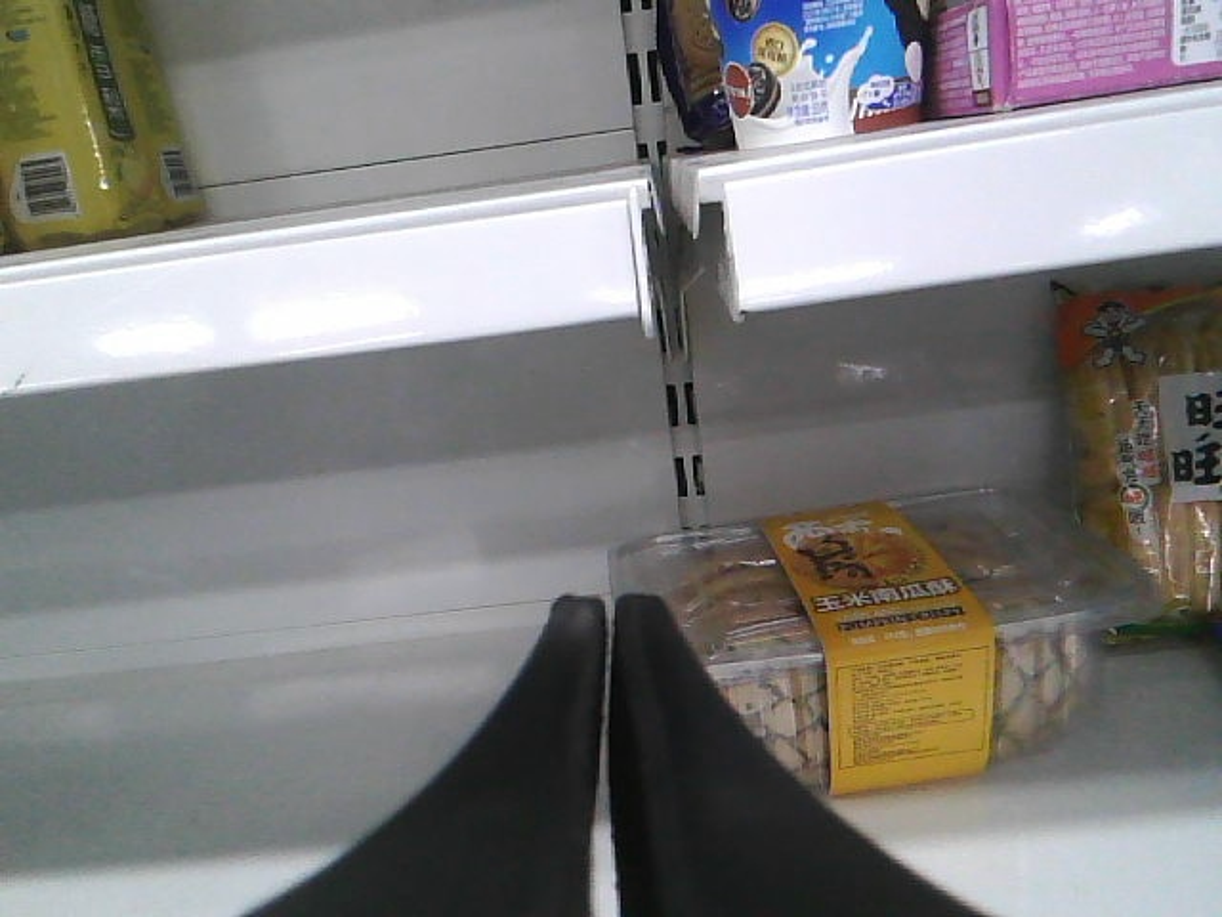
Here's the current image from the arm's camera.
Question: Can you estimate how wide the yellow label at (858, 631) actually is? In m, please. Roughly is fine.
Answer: 0.08 metres

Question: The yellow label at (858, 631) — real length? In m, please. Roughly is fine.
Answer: 0.16 metres

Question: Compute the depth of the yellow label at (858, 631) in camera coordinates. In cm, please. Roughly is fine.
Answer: 43 centimetres

